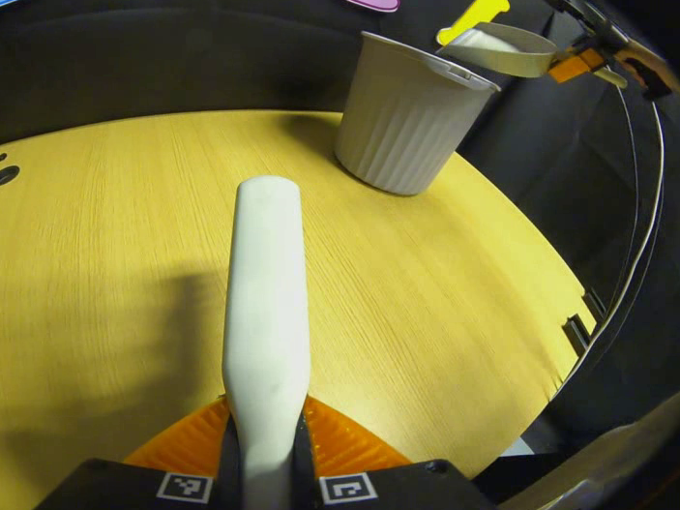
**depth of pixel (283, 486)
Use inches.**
Pixel (283, 486) has a depth from the camera of 3.1 in.

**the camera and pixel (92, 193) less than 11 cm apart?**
No

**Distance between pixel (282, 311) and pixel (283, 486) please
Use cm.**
Straight-line distance, pixel (282, 311) to pixel (283, 486): 7.5 cm.

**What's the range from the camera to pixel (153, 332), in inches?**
Pixel (153, 332) is at a depth of 8.2 in.

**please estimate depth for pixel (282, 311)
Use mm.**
The range from the camera to pixel (282, 311) is 108 mm.

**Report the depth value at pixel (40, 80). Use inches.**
Pixel (40, 80) has a depth from the camera of 7.8 in.

